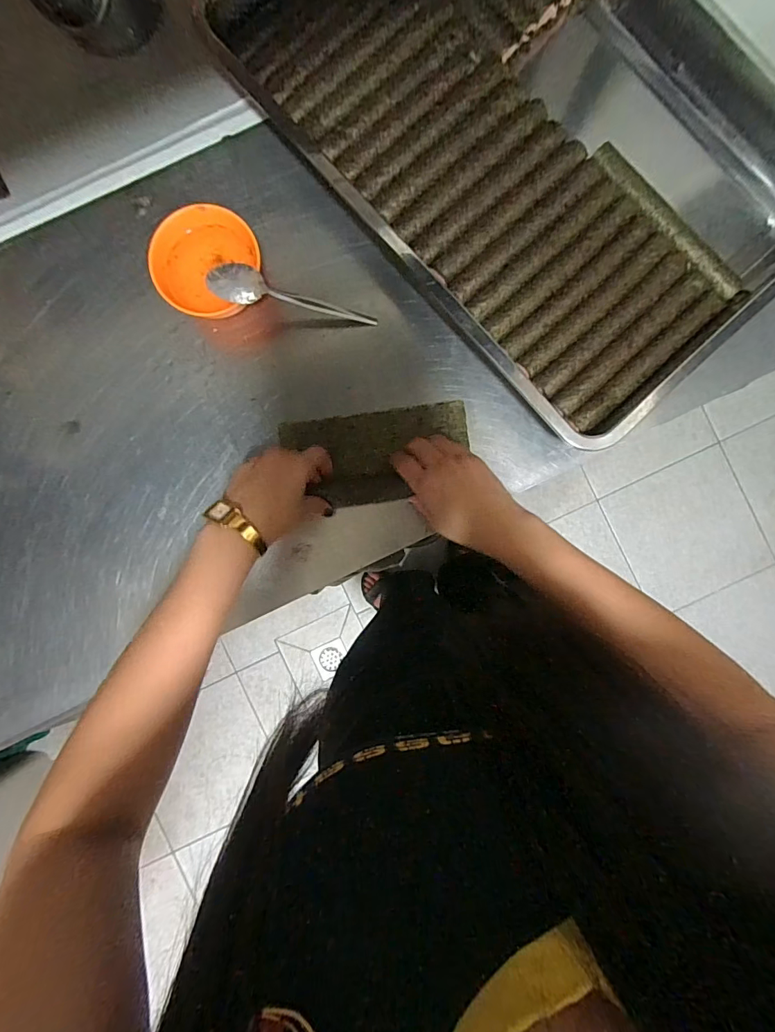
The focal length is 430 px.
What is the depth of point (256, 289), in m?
0.429
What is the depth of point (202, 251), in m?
0.418
